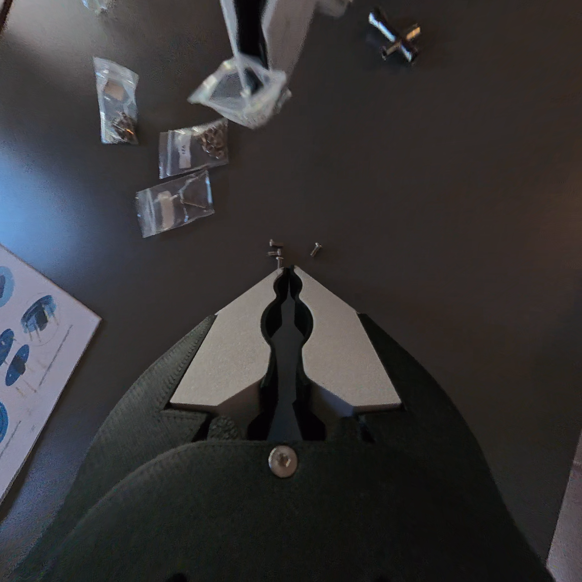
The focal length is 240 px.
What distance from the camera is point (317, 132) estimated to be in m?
0.176

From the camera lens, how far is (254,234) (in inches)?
6.98

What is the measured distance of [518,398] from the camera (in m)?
0.132

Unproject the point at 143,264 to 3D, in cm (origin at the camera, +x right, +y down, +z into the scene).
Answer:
(-11.8, -2.2, 19.6)

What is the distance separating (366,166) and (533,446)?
0.610 ft

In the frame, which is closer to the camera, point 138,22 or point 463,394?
point 463,394

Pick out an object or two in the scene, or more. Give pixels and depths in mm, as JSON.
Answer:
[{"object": "dark counter", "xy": [409, 188], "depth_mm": 157}]

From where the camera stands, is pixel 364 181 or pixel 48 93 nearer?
pixel 364 181

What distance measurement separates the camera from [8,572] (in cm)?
18.8

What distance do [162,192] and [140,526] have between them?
0.694 ft

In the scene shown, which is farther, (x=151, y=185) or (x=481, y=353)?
(x=151, y=185)

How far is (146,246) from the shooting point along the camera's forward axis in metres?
0.197

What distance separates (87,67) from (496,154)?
0.359 metres

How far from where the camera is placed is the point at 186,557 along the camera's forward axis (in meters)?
0.039

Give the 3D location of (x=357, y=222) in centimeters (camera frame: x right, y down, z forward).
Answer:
(4.4, -4.6, 16.2)

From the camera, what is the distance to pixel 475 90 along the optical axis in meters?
0.155

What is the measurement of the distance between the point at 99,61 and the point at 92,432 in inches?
11.56

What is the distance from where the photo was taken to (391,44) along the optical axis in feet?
0.532
